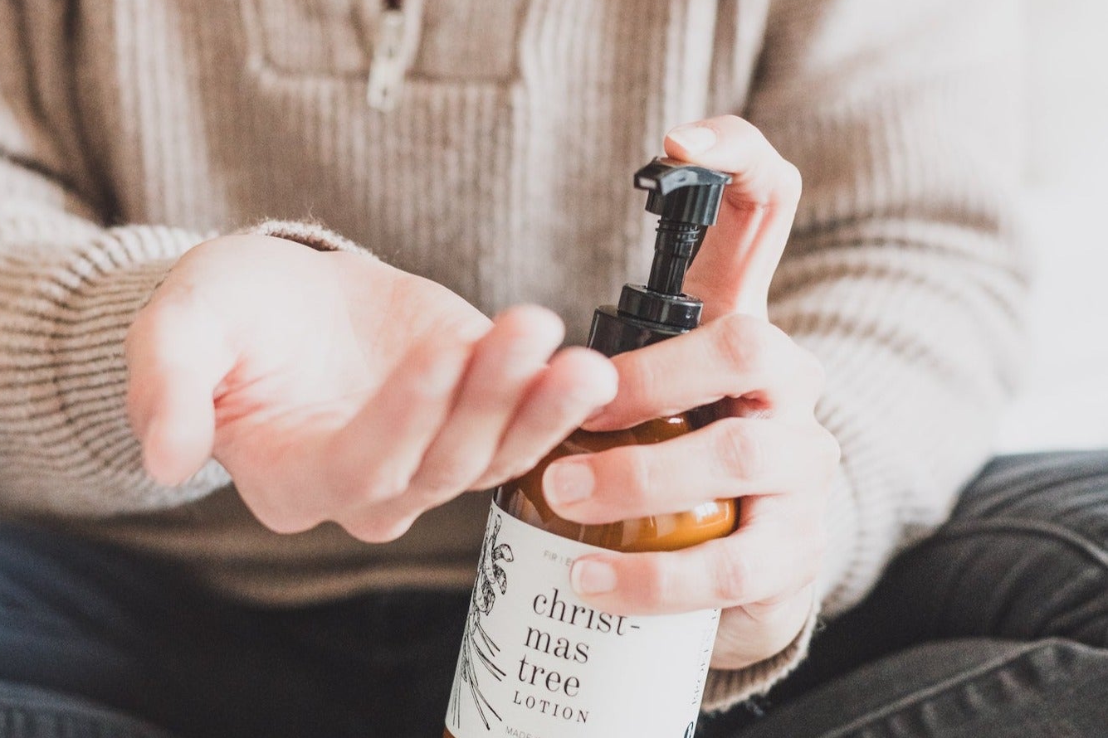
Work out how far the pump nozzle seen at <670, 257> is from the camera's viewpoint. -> 0.452 m.
